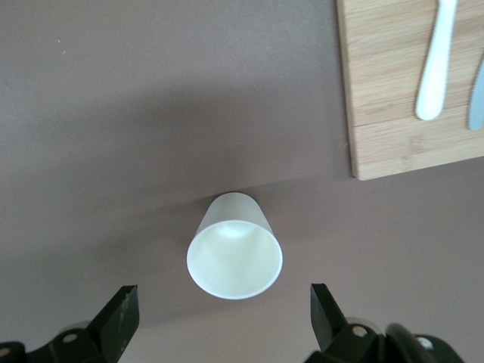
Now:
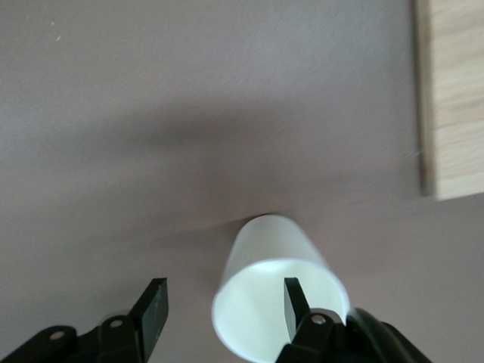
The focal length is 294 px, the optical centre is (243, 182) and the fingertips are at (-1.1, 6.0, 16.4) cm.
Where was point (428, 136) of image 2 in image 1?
[351, 131]
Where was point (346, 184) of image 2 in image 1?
[293, 168]
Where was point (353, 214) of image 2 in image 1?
[298, 191]
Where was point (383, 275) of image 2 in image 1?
[322, 240]
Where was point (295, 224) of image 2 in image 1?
[253, 200]
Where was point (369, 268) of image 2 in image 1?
[311, 234]
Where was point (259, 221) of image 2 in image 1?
[224, 197]
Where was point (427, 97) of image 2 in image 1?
[349, 102]
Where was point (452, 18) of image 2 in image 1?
[363, 46]
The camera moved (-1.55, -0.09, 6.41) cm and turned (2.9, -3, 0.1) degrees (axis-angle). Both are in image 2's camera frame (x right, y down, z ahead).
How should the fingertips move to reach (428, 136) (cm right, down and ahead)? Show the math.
Match in image 1: (351, 131)
Lens distortion: small
Without the rotation = (351, 131) rotated by (-2.9, 3, -0.1) degrees = (368, 145)
Shift in x = 368 - 428 = -60 px
Pixels from centre = 368 - 243 = 125 px
Depth = (focal length * move right - pixels from centre * move ahead) / shift = (294 * (-1.55) - 125 * 6.41) / (-60) = (-455.7 - 801.25) / (-60) = -1256.95 / (-60) = 20.9 cm
Right of the camera: about 13.3 cm
Down from the camera: about -3.3 cm
Offset = (right, down, depth) - fingertips = (13.3, -3.3, 20.9) - (-1.1, 6.0, 16.4) = (14.4, -9.3, 4.5) cm
If I closed now, would that point be between the fingertips? no
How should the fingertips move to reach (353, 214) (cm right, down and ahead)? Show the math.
Match in image 1: (298, 191)
Lens distortion: small
Without the rotation = (298, 191) rotated by (-2.9, 3, -0.1) degrees = (314, 206)
Shift in x = 314 - 353 = -39 px
Pixels from centre = 314 - 243 = 71 px
Depth = (focal length * move right - pixels from centre * move ahead) / shift = (294 * (-1.55) - 71 * 6.41) / (-39) = (-455.7 - 455.11) / (-39) = -910.81 / (-39) = 23.4 cm
Right of the camera = (x - centre x) * depth / focal length = (353 - 243) * 23.4 / 294 = 8.8 cm
Down from the camera = (y - centre y) * depth / focal length = (214 - 182) * 23.4 / 294 = 2.5 cm
Offset = (right, down, depth) - fingertips = (8.8, 2.5, 23.4) - (-1.1, 6.0, 16.4) = (9.9, -3.5, 7.0) cm
If I closed now, would that point be between the fingertips? no
